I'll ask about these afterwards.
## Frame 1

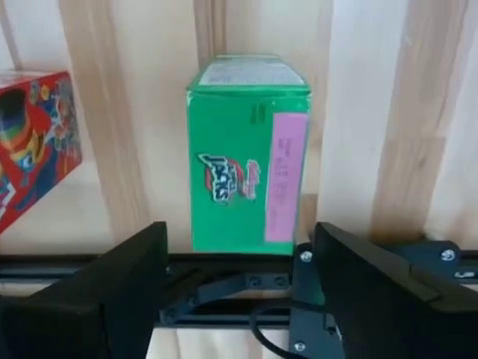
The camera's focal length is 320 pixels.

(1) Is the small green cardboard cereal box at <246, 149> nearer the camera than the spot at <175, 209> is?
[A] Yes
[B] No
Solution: A
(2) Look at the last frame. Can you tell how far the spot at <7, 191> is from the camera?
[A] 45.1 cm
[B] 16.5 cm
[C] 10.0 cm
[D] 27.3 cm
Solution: B
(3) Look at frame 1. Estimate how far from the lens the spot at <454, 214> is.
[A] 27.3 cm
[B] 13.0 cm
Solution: A
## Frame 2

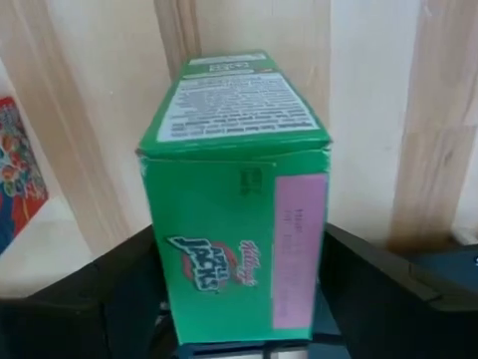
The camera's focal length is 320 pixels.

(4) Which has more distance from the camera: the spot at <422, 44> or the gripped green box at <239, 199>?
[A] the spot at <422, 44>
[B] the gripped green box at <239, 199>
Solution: A
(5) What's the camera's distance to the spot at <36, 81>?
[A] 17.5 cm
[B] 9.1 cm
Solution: A
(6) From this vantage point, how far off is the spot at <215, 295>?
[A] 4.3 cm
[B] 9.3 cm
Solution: B
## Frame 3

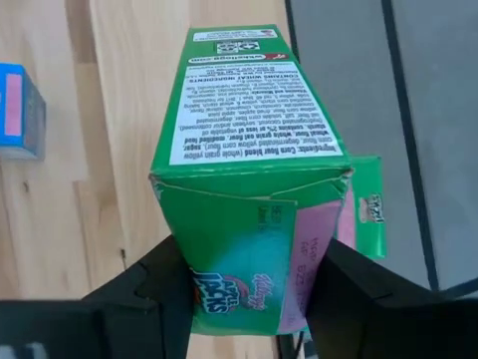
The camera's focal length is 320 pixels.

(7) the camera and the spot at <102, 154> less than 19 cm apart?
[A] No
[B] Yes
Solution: A
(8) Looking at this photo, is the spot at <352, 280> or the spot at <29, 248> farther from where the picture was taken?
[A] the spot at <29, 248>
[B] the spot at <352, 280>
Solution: A
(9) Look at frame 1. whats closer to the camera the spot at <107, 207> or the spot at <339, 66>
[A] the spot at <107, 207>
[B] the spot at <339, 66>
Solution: B
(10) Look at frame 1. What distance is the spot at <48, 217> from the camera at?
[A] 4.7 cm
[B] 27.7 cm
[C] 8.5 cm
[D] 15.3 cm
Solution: B
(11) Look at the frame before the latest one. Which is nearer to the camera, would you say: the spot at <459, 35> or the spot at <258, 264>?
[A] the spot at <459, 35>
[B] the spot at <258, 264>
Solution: B
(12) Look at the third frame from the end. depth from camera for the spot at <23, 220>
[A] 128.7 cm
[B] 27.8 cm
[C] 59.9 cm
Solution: B
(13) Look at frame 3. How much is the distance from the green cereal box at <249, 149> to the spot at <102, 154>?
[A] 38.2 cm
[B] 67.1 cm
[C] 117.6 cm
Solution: A
